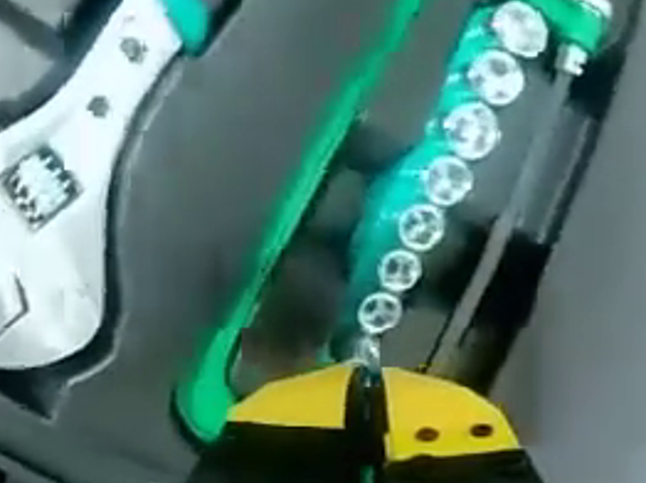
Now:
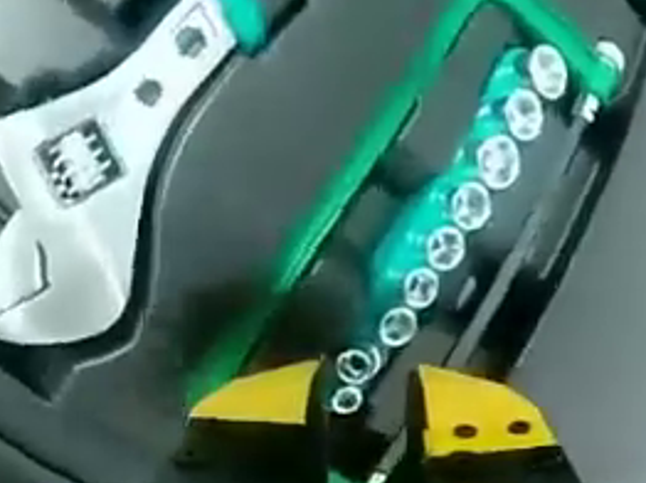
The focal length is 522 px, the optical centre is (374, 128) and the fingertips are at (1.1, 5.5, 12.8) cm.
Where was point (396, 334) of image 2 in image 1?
[379, 320]
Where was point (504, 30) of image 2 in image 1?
out of view
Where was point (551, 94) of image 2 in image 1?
[527, 52]
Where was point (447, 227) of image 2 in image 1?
[422, 205]
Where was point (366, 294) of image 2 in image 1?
[346, 280]
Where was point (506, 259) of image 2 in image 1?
[494, 228]
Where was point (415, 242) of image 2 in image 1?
[389, 223]
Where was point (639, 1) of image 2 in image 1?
out of view
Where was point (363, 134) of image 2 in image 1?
[323, 119]
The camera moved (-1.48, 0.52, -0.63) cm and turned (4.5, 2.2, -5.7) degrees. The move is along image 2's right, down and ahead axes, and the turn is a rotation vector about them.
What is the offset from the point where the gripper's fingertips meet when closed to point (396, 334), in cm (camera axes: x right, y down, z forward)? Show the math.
In image 1: (379, 320)
Lens distortion: small
Without the rotation = (379, 320) rotated by (-4.5, -2.2, 5.7) degrees = (337, 367)
Disparity in x = 337 − 396 = -59 px
Pixels from centre = 337 − 374 = -37 px
Depth = (focal length × move right − pixels from centre × move ahead) ÷ disparity = (522 × (-1.48) − (-37) × (-0.63)) ÷ (-59) = (-772.56 − 23.31) ÷ (-59) = -795.87 ÷ (-59) = 13.5 cm
Right of the camera ≈ 0.6 cm
Down from the camera ≈ 5.7 cm
From the fingertips = (right, down, depth) − fingertips = (0.6, 5.7, 13.5) − (1.1, 5.5, 12.8) = (-0.5, 0.2, 0.7) cm
Would the fingertips close on that exact spot? maybe
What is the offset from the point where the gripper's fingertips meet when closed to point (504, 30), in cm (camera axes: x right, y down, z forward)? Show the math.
In image 1: out of view, so can't triangulate
Depth ≈ 16.2 cm
Right of the camera ≈ 4.2 cm
Down from the camera ≈ -3.1 cm
From the fingertips = (right, down, depth) − fingertips = (4.2, -3.1, 16.2) − (1.1, 5.5, 12.8) = (3.1, -8.6, 3.4) cm
Would the fingertips close on that exact spot? no
